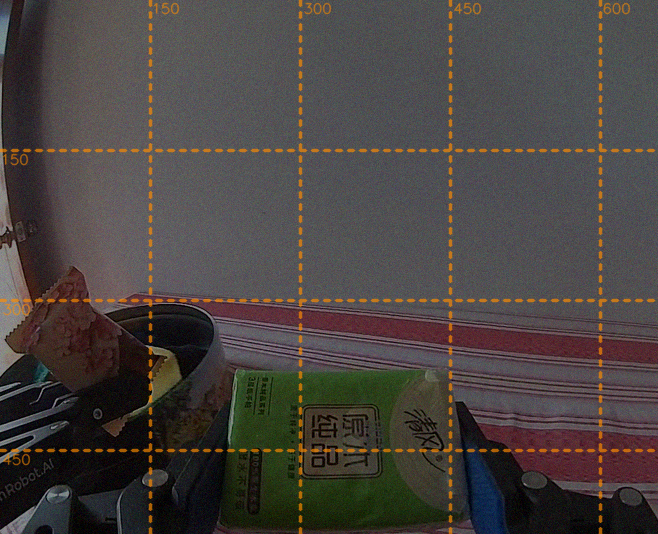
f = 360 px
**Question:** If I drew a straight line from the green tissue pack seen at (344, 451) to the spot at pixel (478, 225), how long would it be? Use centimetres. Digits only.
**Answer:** 36.5

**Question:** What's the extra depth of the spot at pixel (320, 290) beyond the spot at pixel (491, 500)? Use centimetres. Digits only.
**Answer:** 43.8

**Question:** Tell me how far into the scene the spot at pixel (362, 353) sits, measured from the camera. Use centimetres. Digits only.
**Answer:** 34.8

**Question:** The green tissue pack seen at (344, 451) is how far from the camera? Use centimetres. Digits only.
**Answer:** 7.4

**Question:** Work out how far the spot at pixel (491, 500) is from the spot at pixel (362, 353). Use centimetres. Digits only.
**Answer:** 29.2

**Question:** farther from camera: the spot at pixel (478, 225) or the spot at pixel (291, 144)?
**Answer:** spot at pixel (291, 144)

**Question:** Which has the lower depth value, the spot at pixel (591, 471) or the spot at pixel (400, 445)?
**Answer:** spot at pixel (400, 445)

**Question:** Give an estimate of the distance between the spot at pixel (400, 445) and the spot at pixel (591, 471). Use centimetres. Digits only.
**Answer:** 19.1

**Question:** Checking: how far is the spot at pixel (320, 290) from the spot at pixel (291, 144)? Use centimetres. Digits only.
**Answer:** 20.1

